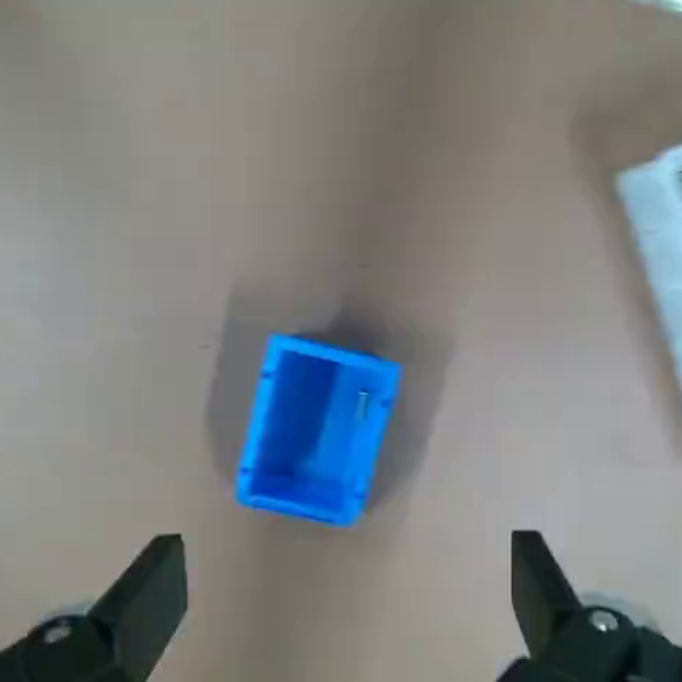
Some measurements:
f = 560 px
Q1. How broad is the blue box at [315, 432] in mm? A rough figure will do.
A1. 117

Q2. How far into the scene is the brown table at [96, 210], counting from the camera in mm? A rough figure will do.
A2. 513

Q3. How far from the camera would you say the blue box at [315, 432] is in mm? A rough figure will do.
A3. 553

